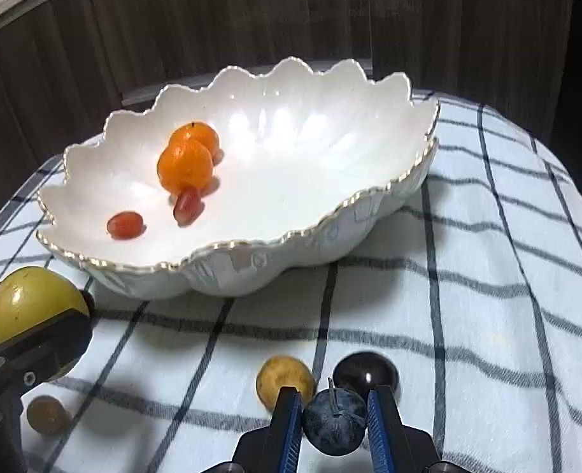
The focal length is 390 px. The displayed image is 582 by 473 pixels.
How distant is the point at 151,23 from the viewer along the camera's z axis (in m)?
0.73

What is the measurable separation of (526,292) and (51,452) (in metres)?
0.27

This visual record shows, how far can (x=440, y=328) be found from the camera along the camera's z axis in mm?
181

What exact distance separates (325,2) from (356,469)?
768 mm

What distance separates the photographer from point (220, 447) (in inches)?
6.12

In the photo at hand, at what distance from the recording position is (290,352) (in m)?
0.19

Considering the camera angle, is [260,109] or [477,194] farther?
[260,109]

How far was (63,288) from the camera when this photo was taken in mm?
139

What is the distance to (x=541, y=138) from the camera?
0.74 meters

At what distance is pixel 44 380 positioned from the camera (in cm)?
10.6

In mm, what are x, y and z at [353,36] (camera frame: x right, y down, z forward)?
(113, -403, 708)

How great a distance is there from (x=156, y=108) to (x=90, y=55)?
2.088 ft

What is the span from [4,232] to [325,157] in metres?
0.34

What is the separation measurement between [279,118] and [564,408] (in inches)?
12.85

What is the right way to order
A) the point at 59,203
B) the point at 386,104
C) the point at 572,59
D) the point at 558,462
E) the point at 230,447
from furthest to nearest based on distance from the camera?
the point at 572,59 → the point at 386,104 → the point at 59,203 → the point at 230,447 → the point at 558,462

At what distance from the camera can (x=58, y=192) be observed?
25.2 centimetres

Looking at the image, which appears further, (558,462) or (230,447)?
(230,447)

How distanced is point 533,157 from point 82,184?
369 mm

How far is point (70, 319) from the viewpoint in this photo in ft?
0.42

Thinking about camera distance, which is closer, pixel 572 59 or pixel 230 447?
pixel 230 447

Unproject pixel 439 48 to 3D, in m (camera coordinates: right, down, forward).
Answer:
(0.283, -0.390, 0.688)

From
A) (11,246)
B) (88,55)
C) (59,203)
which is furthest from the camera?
(88,55)

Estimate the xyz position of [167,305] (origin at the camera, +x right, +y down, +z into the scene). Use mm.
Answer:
(-77, 40, 231)
